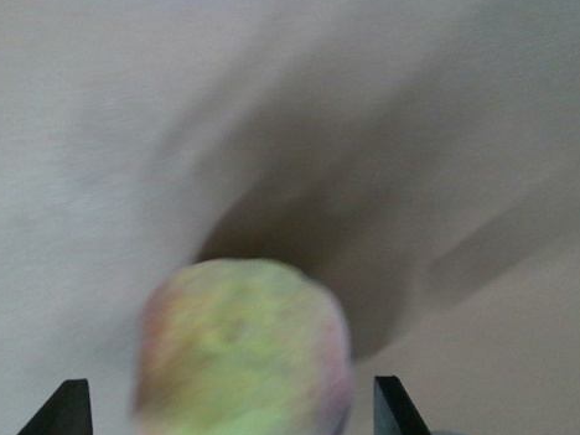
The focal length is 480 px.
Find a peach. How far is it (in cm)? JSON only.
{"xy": [243, 392], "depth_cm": 13.4}
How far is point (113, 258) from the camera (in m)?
0.19
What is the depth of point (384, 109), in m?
0.15
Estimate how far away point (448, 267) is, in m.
0.17
